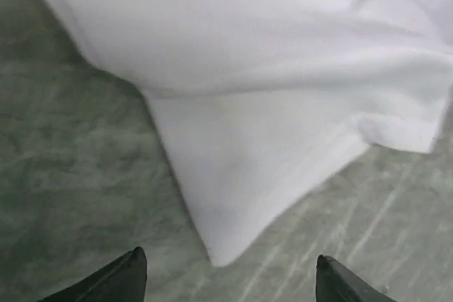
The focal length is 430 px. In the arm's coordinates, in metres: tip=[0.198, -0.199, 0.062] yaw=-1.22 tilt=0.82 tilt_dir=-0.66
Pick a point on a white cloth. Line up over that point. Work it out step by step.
White cloth: at (278, 58)
Going straight down, the gripper lands at: (156, 213)
Gap right in the picture ~ 0.062 m
Gap up in the picture ~ 0.056 m
Picture right, in the arm's axes = (cos(yaw), sin(yaw)) = (cos(-1.22), sin(-1.22)) = (0.344, -0.939)
Picture up, in the arm's axes = (-sin(yaw), cos(yaw)) = (0.939, 0.344)
Move = gap right * picture right + gap up * picture up = 0.062 * (0.344, -0.939) + 0.056 * (0.939, 0.344) = (0.074, -0.039) m
Goal = tip + move = (0.198, -0.199) + (0.074, -0.039) = (0.272, -0.238) m
Length of the move = sqrt(0.074**2 + (-0.039)**2) = 0.084 m
Lined up before the move (within 0.02 m)? 0.084 >= 0.02, so no
